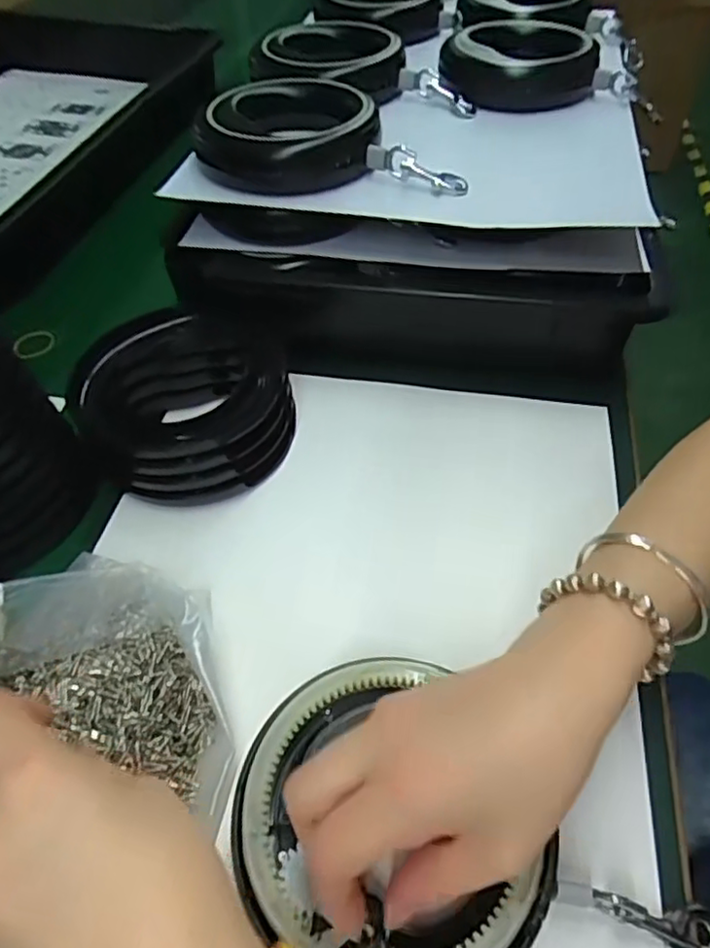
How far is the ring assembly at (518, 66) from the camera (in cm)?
53.3
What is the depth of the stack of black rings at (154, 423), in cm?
40.8
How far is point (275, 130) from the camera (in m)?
0.43
